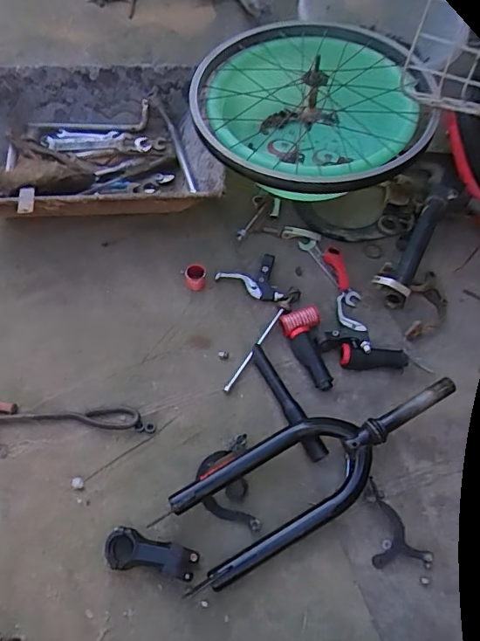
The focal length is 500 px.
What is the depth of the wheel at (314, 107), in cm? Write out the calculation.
Edges: (189, 111), (440, 111)
Physical span ≈ 39.0 cm
Span in the image = 440 - 189 = 251 px
Distance = focal length * physical span / span in the image = 500 * 39.0 / 251 = 77.7 cm
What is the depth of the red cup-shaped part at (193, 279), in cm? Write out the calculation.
Edges: (195, 263), (195, 291)
Physical span ≈ 4.7 cm
Span in the image = 291 - 263 = 28 px
Distance = focal length * physical span / span in the image = 500 * 4.7 / 28 = 83.9 cm
